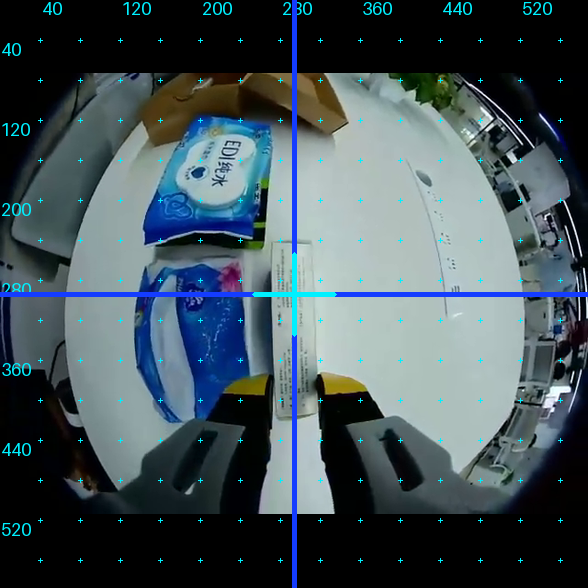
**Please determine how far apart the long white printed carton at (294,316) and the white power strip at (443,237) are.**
282 mm

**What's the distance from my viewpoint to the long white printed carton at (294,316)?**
121 mm

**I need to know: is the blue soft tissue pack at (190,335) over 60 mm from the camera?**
yes

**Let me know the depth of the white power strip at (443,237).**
235 mm

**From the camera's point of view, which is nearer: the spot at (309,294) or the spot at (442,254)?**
the spot at (309,294)

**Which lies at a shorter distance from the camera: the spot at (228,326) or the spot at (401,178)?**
the spot at (228,326)

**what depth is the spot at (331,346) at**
180 mm

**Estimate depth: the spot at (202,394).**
102 mm

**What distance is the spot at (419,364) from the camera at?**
192 mm

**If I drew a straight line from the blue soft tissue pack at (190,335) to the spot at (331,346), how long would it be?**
126 mm

